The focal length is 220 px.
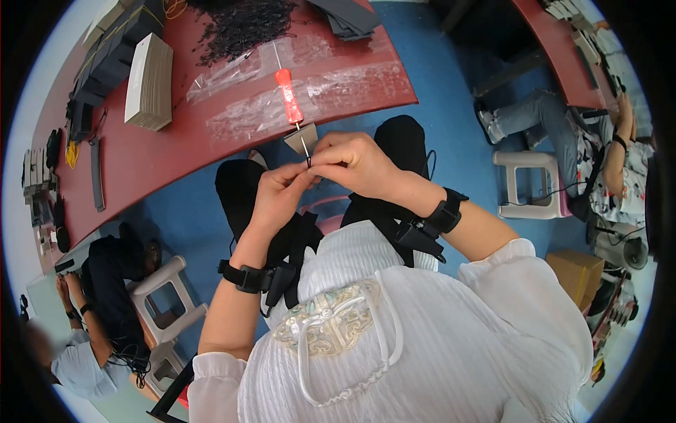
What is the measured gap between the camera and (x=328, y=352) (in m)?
0.169

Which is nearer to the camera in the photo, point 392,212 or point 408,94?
point 408,94

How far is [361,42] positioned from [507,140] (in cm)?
122.5

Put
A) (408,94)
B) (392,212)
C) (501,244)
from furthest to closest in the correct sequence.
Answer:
(392,212) → (501,244) → (408,94)

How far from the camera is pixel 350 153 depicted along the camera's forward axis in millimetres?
225

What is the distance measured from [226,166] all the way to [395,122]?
0.454 m

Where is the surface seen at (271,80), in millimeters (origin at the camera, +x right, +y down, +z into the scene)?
(-64, -135, 194)

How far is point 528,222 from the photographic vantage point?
0.754m

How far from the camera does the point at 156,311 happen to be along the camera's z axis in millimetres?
896

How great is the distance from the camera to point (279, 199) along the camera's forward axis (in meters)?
0.267

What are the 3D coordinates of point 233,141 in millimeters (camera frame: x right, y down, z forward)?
(-104, -71, 203)

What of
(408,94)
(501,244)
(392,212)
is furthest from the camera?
(392,212)

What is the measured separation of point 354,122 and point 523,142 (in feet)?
3.518

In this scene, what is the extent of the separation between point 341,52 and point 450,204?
217mm

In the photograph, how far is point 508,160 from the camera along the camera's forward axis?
33.44 inches

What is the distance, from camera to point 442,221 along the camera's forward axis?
24.0cm

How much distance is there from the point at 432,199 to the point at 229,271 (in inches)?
10.85

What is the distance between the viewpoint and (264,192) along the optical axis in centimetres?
26.8

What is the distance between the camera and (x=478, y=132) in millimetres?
899

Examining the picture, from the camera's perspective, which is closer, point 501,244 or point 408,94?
point 408,94

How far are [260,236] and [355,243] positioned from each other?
16.1 centimetres

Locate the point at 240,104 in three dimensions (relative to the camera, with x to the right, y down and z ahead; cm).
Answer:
(-9.7, -11.1, 19.7)
